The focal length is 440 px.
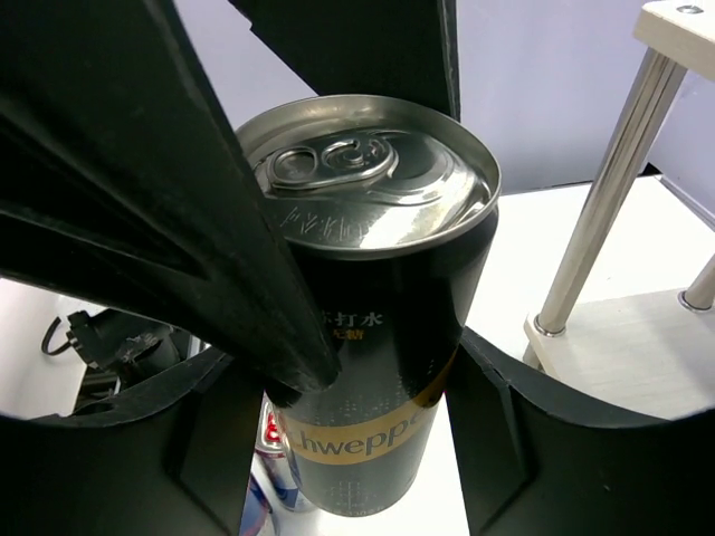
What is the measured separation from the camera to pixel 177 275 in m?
0.064

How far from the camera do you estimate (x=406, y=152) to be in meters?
0.089

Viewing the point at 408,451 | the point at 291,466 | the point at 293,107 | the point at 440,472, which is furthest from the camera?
the point at 440,472

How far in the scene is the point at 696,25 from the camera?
0.218 meters

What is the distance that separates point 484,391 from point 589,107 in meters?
0.703

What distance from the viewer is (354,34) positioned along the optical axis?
10.0 centimetres

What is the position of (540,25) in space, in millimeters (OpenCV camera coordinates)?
(240, -310, 559)

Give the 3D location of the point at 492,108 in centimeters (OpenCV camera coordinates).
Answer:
(20.1, -22.8, 63.5)

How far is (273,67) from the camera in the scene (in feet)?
1.804

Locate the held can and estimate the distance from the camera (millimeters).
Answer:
[274,469], 308 millimeters

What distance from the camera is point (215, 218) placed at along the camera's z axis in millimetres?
52

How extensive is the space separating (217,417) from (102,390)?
1.490 ft

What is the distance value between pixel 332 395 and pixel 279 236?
0.160 ft

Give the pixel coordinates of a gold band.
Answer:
(349, 443)

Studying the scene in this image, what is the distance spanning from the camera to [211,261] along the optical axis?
0.056m

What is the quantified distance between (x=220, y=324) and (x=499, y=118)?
66.4 centimetres

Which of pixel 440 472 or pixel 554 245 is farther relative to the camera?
pixel 554 245

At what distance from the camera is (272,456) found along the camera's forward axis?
292 millimetres

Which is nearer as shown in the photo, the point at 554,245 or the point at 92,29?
the point at 92,29
